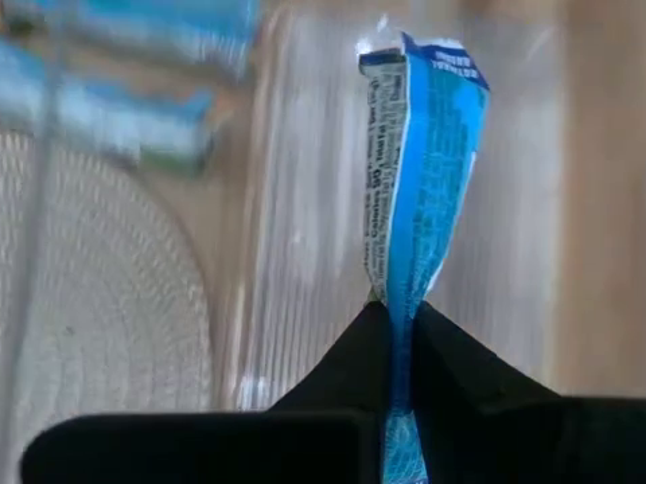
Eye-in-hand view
additional distance the spot at (630, 244) beyond the spot at (408, 108): 7.9 centimetres
camera-nearest of the spot at (129, 339) and the spot at (434, 135): the spot at (434, 135)
camera-nearest of the light blue granola bar located at (420, 175) and the spot at (158, 38): the light blue granola bar located at (420, 175)
direct distance the light blue granola bar located at (420, 175)–the spot at (434, 135): 0.9 centimetres
point-to-point distance the spot at (408, 108)–the spot at (630, 244): 13.7 centimetres
depth of the spot at (638, 51): 17.8 centimetres
the spot at (335, 226) camera distance: 18.5 centimetres
